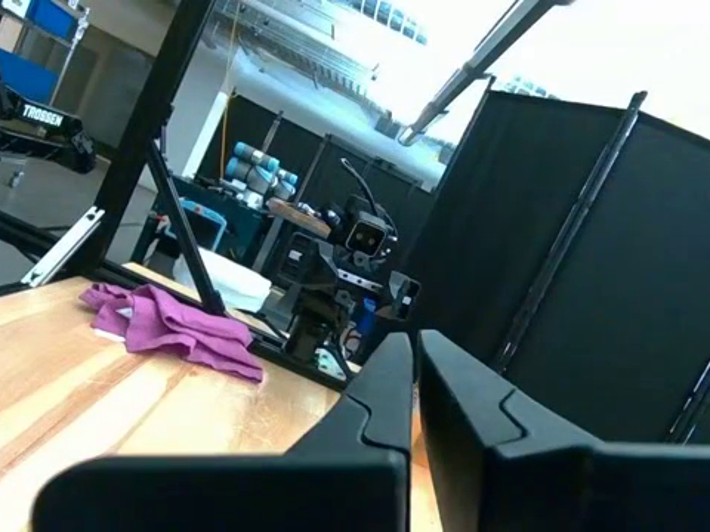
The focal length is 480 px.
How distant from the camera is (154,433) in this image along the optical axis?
0.448 m

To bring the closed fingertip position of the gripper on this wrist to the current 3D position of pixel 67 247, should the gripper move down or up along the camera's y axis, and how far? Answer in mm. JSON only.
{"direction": "up", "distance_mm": 45}

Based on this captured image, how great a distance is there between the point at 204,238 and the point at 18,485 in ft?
8.222

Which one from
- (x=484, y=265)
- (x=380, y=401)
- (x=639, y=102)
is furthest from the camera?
(x=484, y=265)

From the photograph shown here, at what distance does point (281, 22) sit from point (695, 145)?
4304 mm

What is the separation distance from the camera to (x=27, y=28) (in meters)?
3.747

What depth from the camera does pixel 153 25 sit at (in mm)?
4387

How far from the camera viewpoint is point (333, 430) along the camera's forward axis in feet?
0.205

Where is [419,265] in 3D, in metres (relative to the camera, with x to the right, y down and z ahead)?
(0.233, -0.002, 1.727)

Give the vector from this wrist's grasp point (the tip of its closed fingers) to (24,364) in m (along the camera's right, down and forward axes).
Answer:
(-0.327, 0.075, 0.345)

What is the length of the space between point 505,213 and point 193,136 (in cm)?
389.2

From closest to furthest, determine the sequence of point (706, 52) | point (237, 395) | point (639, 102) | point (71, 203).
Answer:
point (237, 395)
point (639, 102)
point (706, 52)
point (71, 203)

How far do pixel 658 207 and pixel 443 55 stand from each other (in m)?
3.308

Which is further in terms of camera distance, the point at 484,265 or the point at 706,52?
the point at 706,52

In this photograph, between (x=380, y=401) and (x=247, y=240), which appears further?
(x=247, y=240)

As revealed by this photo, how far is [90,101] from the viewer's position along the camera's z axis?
4.376 m

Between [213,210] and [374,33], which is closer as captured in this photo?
[213,210]

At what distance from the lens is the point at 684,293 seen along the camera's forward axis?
1332mm

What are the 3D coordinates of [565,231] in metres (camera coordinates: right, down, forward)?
(0.615, -0.101, 1.384)

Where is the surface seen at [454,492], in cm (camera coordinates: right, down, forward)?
(1.5, 3.5, 7.2)

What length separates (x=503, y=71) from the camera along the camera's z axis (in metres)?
3.350

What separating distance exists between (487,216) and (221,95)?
390.8 centimetres

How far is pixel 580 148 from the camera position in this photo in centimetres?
140.8

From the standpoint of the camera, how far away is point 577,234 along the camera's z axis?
4.525 feet

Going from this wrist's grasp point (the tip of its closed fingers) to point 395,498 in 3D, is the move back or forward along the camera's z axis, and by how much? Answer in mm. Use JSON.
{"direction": "back", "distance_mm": 73}

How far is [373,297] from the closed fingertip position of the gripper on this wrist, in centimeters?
51.2

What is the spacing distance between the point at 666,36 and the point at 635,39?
166 millimetres
